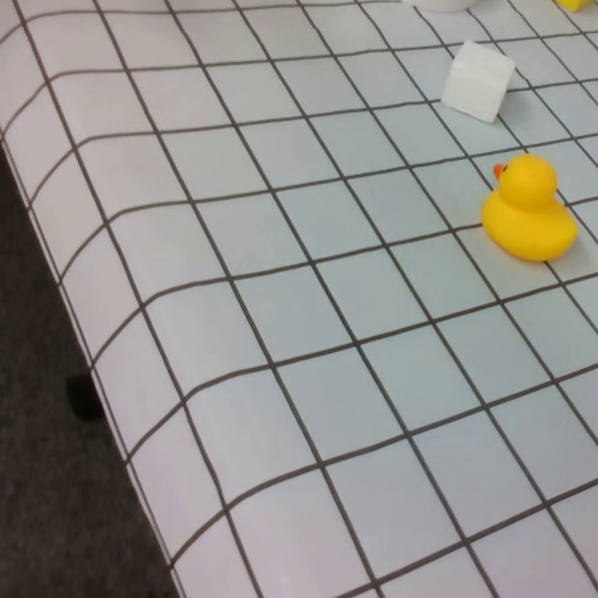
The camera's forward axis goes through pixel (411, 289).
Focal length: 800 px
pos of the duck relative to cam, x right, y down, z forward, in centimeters (5.8, -4.0, 40.1)
